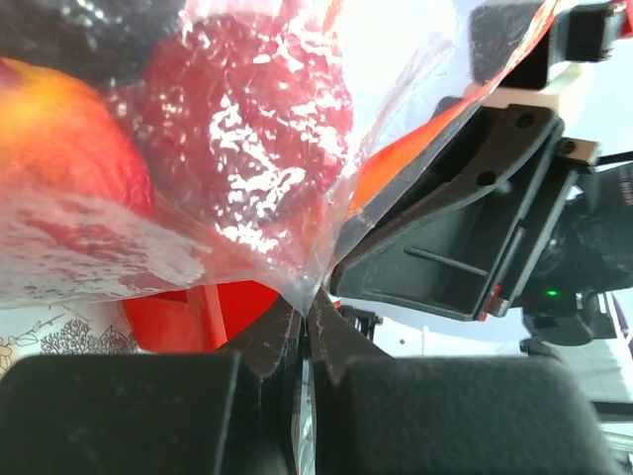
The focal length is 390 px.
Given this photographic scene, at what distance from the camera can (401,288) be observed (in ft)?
0.560

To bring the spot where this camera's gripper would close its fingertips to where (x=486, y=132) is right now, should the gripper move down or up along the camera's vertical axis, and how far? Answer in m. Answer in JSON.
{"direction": "up", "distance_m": 0.070}

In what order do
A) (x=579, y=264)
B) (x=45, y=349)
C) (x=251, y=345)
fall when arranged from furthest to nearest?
(x=579, y=264) → (x=45, y=349) → (x=251, y=345)

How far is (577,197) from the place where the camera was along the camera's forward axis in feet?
0.751

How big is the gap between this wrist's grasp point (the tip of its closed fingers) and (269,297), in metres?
0.187

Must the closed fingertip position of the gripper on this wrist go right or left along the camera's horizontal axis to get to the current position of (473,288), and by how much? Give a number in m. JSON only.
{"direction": "right", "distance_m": 0.078}

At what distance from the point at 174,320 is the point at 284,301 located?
0.142 metres

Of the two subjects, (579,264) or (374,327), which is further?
(374,327)

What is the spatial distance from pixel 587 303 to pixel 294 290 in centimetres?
25.3

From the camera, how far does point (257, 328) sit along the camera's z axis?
0.094 metres

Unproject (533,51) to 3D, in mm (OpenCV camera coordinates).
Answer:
(107, -90, 182)

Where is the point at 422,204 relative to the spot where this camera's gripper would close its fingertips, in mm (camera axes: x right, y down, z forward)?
(49, -33, 12)

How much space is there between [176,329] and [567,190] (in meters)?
0.223

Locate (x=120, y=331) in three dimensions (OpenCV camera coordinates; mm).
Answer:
(-126, 60, 258)

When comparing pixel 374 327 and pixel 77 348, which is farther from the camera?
pixel 374 327

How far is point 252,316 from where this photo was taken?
1.028 ft

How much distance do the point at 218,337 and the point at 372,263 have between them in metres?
0.116

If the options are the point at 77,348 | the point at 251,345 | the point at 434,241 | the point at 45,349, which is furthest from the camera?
the point at 77,348

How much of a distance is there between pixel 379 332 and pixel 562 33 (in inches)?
15.02

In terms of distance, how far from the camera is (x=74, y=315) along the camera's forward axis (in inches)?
8.70

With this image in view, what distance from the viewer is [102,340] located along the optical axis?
0.797 feet

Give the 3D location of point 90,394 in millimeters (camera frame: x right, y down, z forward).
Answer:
(-17, 12, 31)

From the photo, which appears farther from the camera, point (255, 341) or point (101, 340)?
point (101, 340)

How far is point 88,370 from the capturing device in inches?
1.26

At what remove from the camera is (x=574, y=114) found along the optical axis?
0.634 feet

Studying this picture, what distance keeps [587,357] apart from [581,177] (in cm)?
26.3

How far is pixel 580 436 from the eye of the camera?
0.029 m
